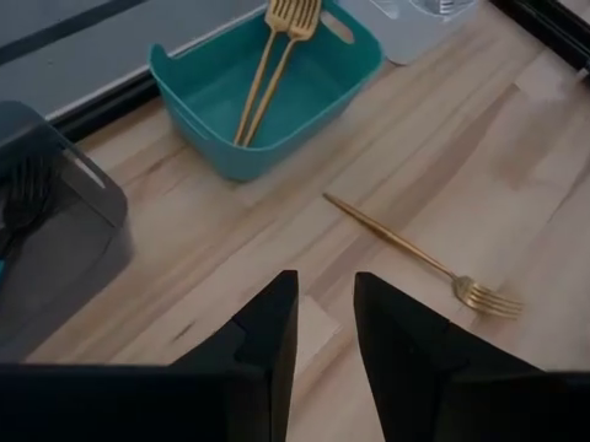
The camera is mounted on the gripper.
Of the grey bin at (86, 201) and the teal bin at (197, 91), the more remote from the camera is the teal bin.
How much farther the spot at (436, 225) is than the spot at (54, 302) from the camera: 13.8 cm.
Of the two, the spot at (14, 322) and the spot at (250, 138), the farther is the spot at (250, 138).
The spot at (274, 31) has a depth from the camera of 40.7 cm.
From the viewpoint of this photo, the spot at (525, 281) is 40.8 cm away.
